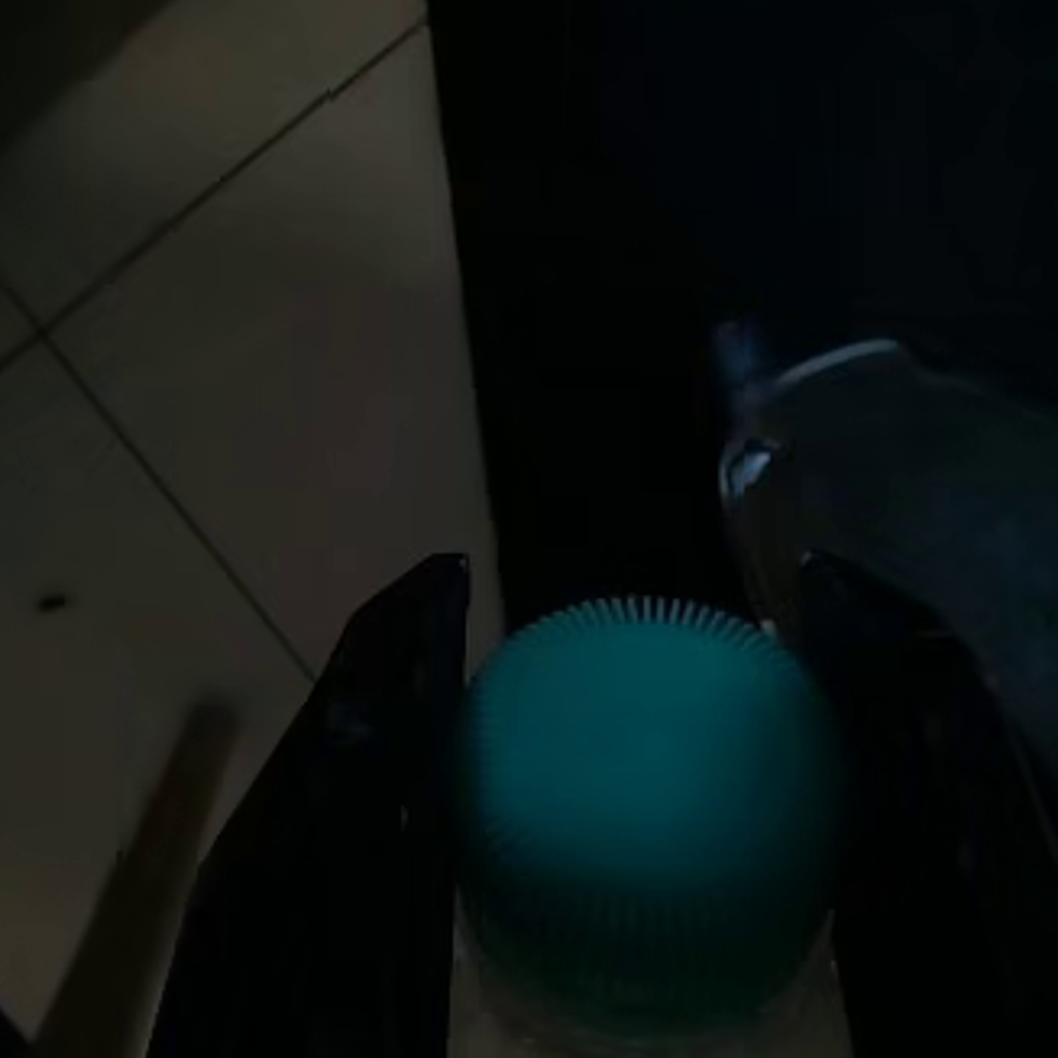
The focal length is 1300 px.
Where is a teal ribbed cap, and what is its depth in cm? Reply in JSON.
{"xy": [648, 758], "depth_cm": 8.2}
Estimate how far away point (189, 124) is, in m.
0.606
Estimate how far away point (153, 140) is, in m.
0.610
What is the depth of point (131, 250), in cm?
62.6
